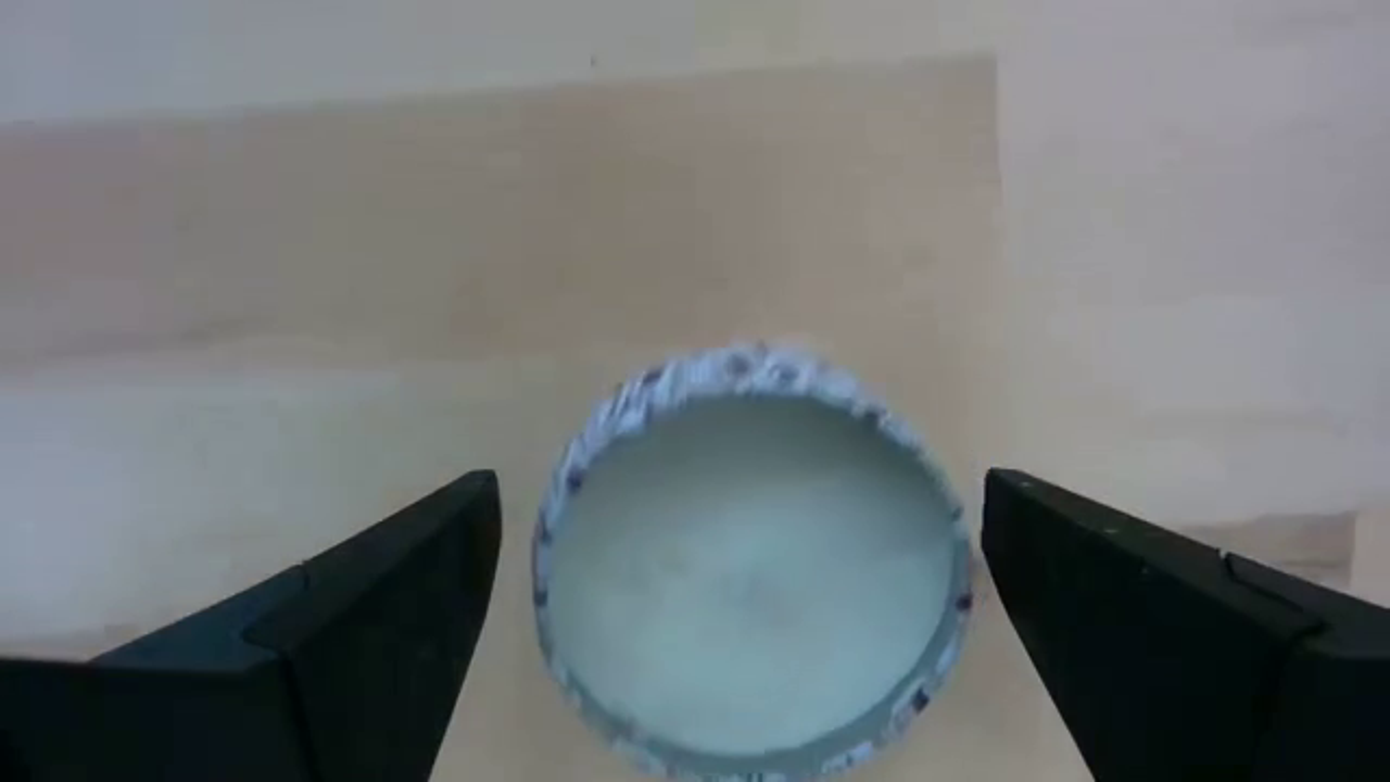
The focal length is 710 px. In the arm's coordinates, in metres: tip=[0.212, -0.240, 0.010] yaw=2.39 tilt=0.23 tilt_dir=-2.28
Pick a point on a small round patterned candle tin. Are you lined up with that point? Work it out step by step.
Small round patterned candle tin: pixel (750, 546)
Going straight down, the gripper lands at: (760, 512)
Error right in the picture ≈ -0.002 m
Error up in the picture ≈ -0.001 m
Picture right, in the arm's axes = (cos(yaw), sin(yaw)) = (cos(2.39), sin(2.39)) = (-0.731, 0.683)
Picture up, in the arm's axes = (-sin(yaw), cos(yaw)) = (-0.683, -0.731)
Move = error right × picture right + error up × picture up = -0.002 × (-0.731, 0.683) + (-0.001) × (-0.683, -0.731) = (0.002, -0.001) m
New position = tip + move = (0.212, -0.240) + (0.002, -0.001) = (0.214, -0.241) m
Distance to move = √(0.002² + (-0.001)²) = 0.002 m
Lined up (within 0.02 m)? 0.002 < 0.02, so yes
